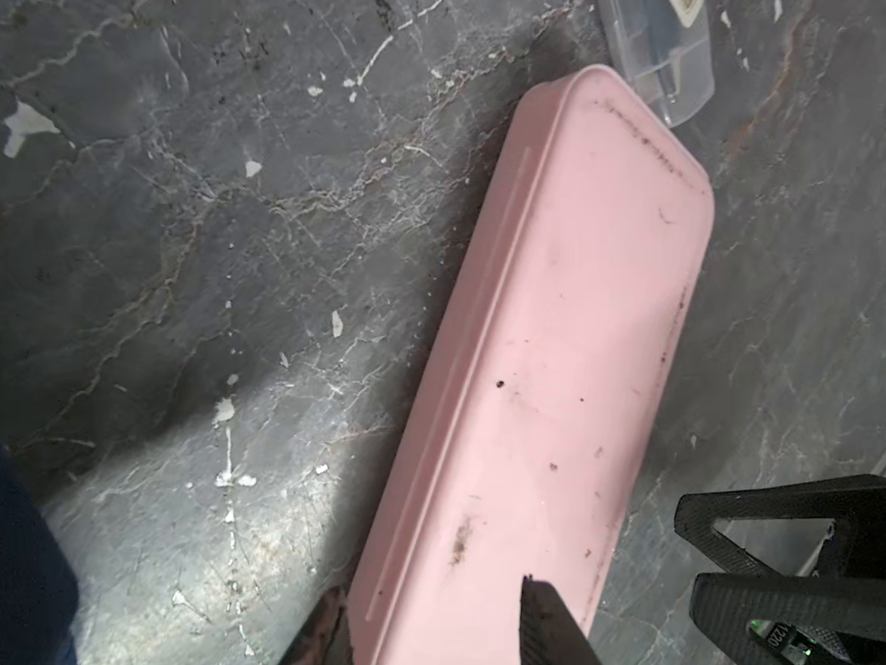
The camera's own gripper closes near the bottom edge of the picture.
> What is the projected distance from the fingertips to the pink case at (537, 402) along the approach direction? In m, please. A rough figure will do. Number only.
0.07
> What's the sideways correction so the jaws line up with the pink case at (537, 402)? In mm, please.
right: 32
